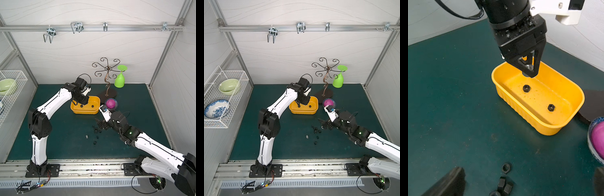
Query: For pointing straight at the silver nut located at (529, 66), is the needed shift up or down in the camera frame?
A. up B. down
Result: A
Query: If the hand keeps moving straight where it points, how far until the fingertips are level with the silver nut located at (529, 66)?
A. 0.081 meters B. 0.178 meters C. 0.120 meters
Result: B
